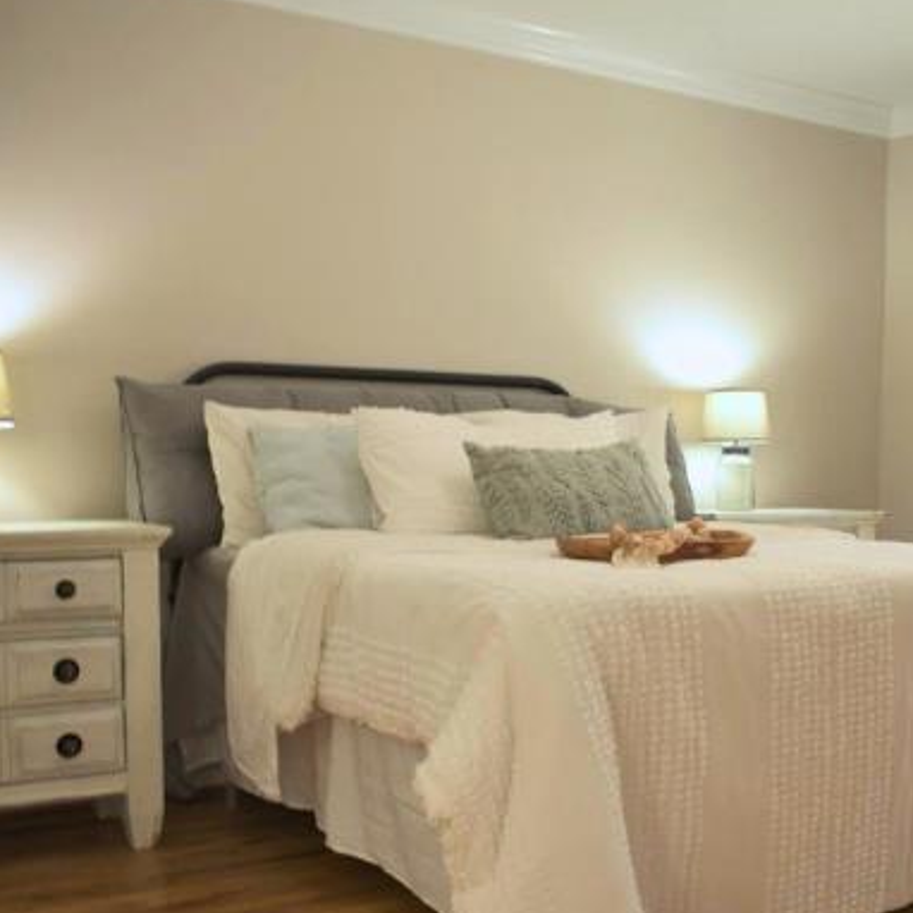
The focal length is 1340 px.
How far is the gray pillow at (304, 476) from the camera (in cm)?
357.4
